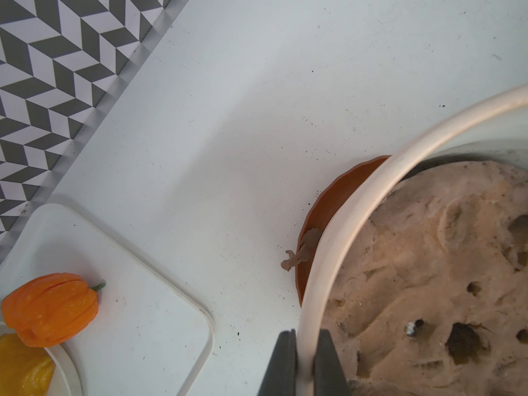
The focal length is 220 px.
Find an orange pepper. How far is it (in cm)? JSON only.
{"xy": [51, 310], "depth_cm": 20.6}
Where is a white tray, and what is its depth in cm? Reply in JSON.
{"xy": [126, 291], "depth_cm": 24.8}
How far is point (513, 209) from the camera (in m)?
0.109
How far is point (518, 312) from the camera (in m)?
0.109
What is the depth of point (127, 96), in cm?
26.7
